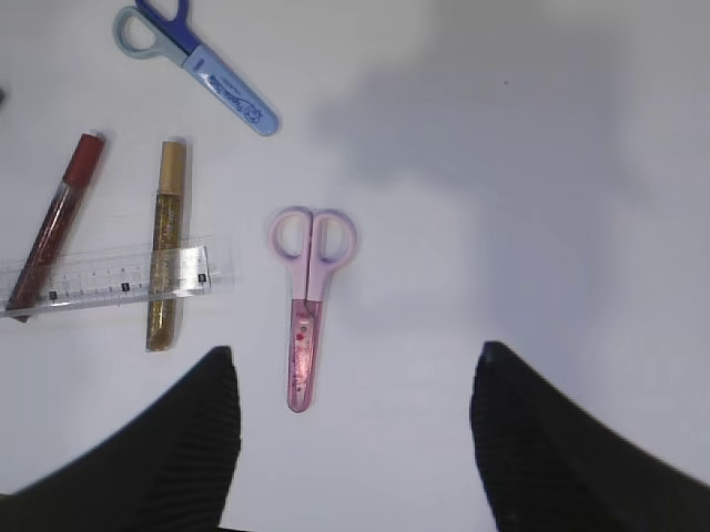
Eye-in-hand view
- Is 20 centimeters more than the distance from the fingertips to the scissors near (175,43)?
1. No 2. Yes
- 1
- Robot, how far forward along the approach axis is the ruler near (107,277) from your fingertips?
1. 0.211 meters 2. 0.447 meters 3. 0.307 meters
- 1
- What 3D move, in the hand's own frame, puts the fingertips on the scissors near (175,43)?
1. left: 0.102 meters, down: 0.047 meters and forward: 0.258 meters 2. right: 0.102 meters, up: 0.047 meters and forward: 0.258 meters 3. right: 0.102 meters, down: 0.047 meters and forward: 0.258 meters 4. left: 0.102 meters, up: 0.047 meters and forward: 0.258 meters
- 4
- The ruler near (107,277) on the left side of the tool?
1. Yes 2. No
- 1
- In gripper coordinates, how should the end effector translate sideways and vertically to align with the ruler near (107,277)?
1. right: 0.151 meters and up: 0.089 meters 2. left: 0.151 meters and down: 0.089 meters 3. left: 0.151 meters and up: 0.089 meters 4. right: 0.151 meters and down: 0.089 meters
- 2
